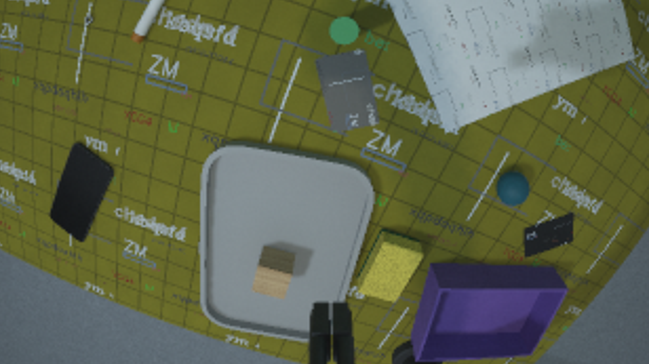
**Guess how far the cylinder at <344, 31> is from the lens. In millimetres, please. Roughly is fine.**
282

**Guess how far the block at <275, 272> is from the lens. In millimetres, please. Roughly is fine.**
444

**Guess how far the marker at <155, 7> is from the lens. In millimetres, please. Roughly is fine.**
306

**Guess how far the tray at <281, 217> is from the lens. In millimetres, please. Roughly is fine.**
454

